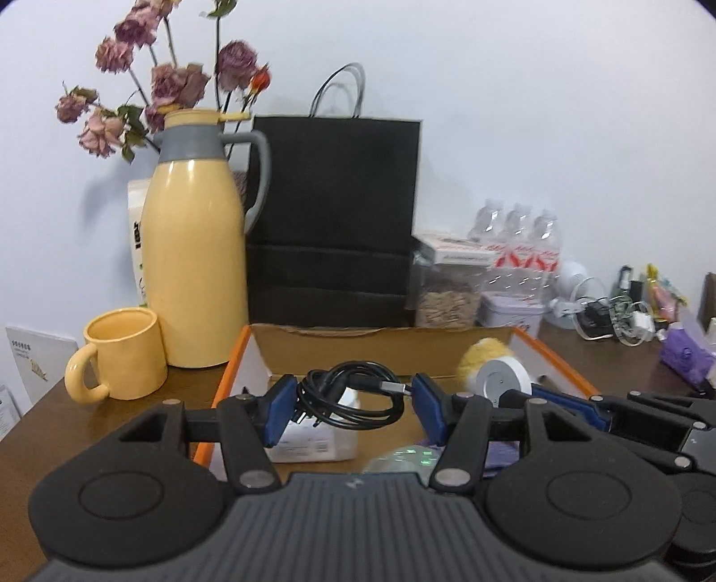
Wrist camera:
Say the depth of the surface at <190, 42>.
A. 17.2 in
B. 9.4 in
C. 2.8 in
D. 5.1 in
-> A.
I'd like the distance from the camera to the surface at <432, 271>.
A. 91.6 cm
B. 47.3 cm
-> B.
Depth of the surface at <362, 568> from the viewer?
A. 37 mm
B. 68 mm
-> A.
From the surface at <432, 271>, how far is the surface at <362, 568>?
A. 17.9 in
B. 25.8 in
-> A.
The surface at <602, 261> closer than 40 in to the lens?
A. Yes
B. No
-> A.
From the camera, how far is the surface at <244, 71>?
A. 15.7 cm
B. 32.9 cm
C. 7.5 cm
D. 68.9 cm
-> B.
